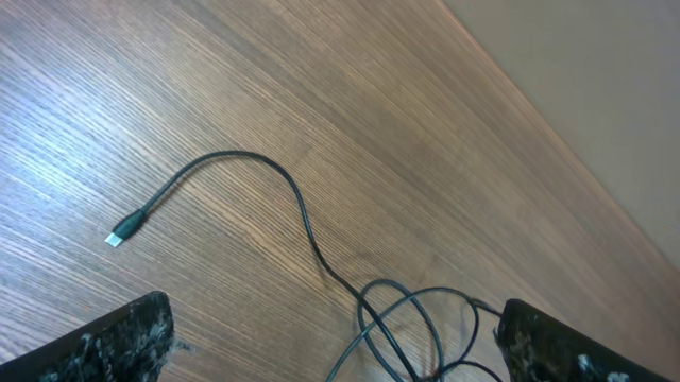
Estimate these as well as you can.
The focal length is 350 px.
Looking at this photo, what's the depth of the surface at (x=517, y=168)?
439 millimetres
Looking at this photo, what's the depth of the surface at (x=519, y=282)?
399 millimetres
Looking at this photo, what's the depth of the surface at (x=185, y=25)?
276 millimetres
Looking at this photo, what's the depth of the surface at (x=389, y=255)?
324 millimetres
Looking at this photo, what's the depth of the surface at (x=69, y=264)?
212 millimetres
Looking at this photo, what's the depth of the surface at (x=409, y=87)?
377 millimetres
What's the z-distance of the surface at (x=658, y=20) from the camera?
347 millimetres
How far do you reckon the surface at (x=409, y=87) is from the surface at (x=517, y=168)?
183 millimetres
